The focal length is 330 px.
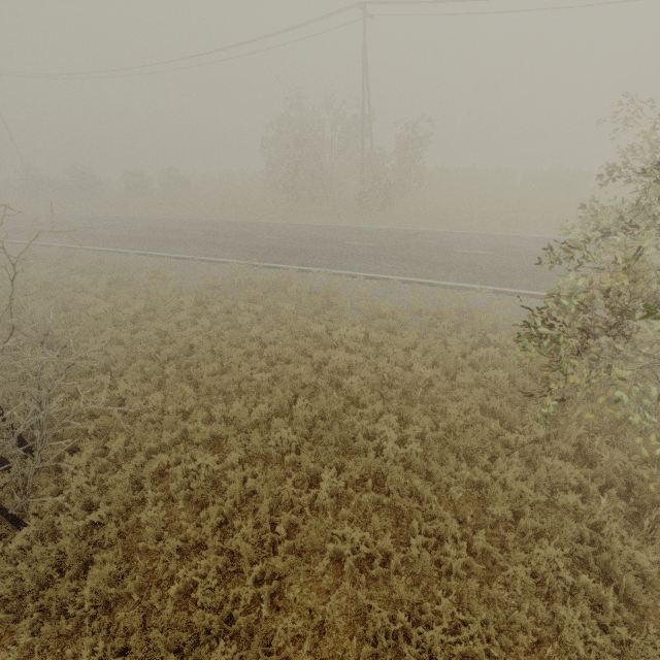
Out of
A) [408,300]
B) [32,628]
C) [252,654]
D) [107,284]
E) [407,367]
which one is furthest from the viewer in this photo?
[107,284]

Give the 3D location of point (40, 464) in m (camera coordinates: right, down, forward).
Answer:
(-5.06, 2.35, 5.77)

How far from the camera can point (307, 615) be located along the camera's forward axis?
206 inches

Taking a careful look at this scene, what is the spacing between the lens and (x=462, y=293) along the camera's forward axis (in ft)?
43.9

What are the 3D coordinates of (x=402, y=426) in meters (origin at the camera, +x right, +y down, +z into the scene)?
(1.81, 2.40, 8.23)

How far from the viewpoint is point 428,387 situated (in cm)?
932

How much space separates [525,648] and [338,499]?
3.50 meters

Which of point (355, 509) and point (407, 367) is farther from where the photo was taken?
point (407, 367)

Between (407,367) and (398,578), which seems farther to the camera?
(407,367)

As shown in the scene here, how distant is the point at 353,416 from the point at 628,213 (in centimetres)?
839

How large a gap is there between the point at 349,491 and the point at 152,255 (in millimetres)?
18425

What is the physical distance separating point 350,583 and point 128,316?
12220mm

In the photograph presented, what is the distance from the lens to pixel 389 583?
5.52 metres

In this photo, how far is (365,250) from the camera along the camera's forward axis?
1745 cm

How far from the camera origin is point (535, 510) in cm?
629

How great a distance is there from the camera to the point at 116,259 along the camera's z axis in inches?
757

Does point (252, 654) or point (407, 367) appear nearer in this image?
point (252, 654)

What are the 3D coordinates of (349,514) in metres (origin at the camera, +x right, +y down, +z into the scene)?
(0.37, 3.53, 6.33)

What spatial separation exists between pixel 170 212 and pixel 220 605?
3039cm

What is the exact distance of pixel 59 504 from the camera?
696 centimetres

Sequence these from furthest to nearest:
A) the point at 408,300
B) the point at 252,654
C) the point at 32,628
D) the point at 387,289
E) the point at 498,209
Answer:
the point at 498,209
the point at 387,289
the point at 408,300
the point at 32,628
the point at 252,654

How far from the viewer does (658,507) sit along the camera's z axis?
18.6ft

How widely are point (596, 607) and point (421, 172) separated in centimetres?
2832
